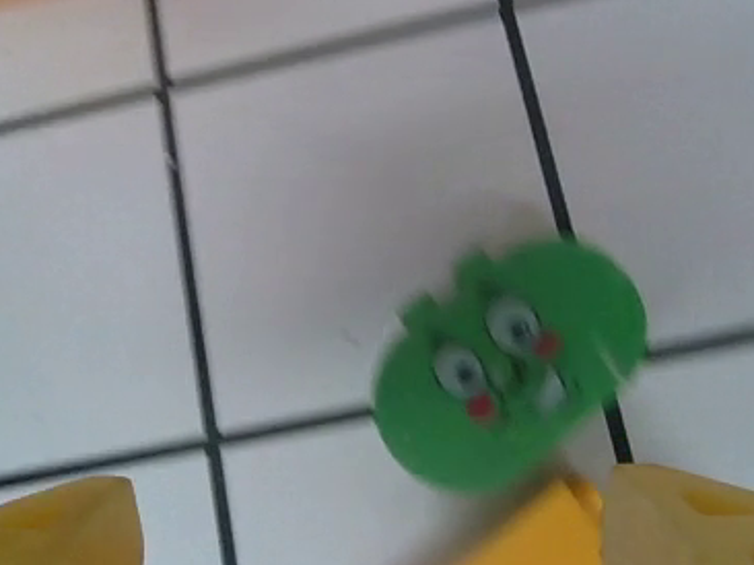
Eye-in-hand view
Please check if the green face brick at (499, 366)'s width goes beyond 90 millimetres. No
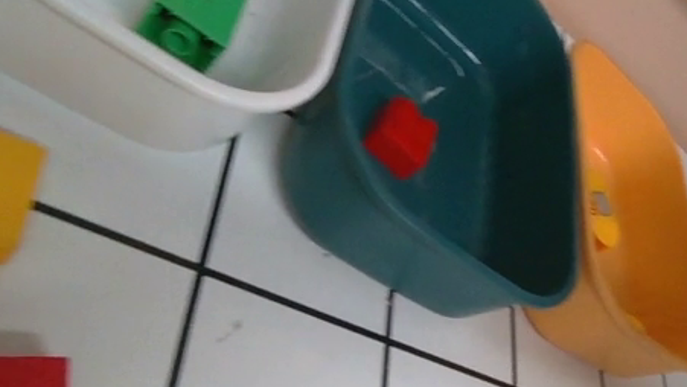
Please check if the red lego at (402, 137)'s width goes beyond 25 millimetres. Yes
